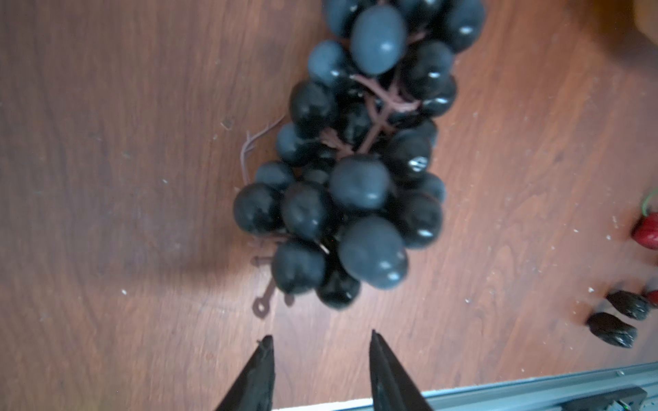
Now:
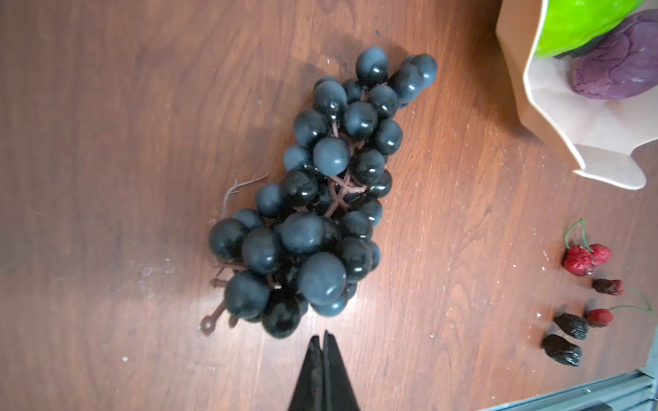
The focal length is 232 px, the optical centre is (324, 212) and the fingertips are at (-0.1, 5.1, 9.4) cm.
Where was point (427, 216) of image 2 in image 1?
[483, 158]
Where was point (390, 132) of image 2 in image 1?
[466, 11]
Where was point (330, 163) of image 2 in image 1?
[377, 49]
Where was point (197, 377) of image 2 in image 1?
[205, 318]
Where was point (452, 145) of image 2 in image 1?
[529, 63]
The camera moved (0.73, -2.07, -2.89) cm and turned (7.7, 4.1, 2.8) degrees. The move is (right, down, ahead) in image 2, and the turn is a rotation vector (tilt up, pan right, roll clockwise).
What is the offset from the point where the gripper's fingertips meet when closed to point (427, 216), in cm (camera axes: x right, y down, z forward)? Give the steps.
Same point in image 1: (483, 158)
Lens distortion: small, but non-square pixels can throw off triangulation
Depth by eye ~ 19.8 cm
Right of the camera = (x - centre x) * depth / focal length = (427 - 324) * 19.8 / 232 = 8.8 cm
Down from the camera = (y - centre y) * depth / focal length = (216 - 212) * 19.8 / 232 = 0.3 cm
Offset = (right, down, depth) - fingertips = (8.8, 0.3, 19.8) - (-0.1, 5.1, 9.4) = (8.9, -4.8, 10.4) cm
Between the fingers? no
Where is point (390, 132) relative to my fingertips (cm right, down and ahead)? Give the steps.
Same point in image 1: (466, 11)
Lens distortion: small
Corrected for the turn = (466, 11) rotated by (-7.7, -4.1, -2.8) degrees = (424, 61)
Disparity in y = 61 - 132 = -71 px
Pixels from centre = 61 - 212 = -151 px
Depth = (focal length * move down - pixels from centre * move ahead) / disparity = (232 * (-2.07) - (-151) * (-2.89)) / (-71) = (-480.24 - 436.39) / (-71) = -916.63 / (-71) = 12.9 cm
Right of the camera ~ 3.7 cm
Down from the camera ~ -4.2 cm
Offset = (right, down, depth) - fingertips = (3.7, -4.2, 12.9) - (-0.1, 5.1, 9.4) = (3.8, -9.3, 3.5) cm
Between the fingers? no
